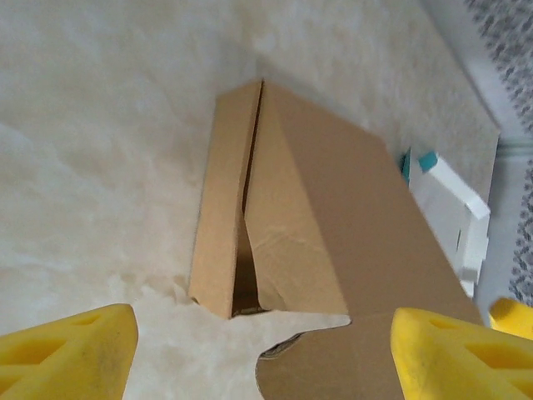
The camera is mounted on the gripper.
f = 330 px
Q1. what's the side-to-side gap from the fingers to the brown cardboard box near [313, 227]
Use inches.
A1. For the brown cardboard box near [313, 227]: 1 in right.

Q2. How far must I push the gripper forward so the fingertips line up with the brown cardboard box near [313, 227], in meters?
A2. Approx. 0.07 m.

